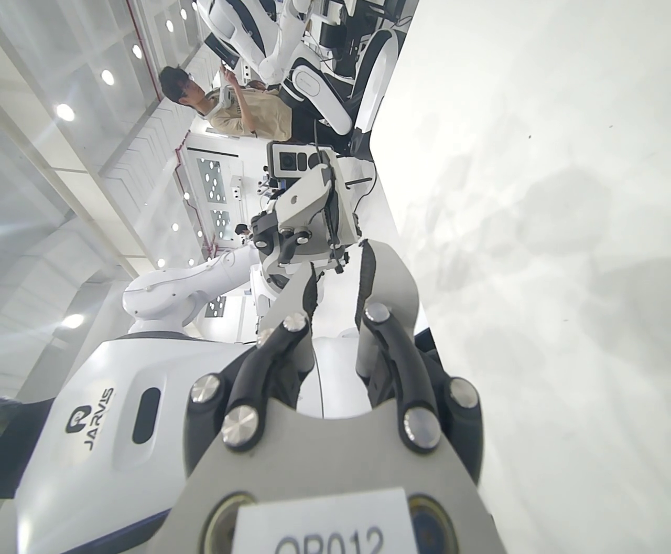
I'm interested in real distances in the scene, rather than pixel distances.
The point at (592, 315) and the point at (139, 104) sit about 6.1 m from each other.
The 3D distance between the point at (85, 82) and the point at (521, 222) comes to 5.5 m.
The z-distance from the camera to the point at (151, 61) is 4.0 m.
From the point at (570, 269) to the point at (151, 61) it is 6.3 m.
As far as I can tell, the point at (85, 82) is 3.2 m from the camera.
As far as I can tell, the point at (139, 104) is 4.1 m from the camera.
From where the picture was taken, the point at (113, 26) is about 3.4 m away.
In this photo, of the point at (592, 315) and the point at (521, 222), the more distant one is the point at (521, 222).
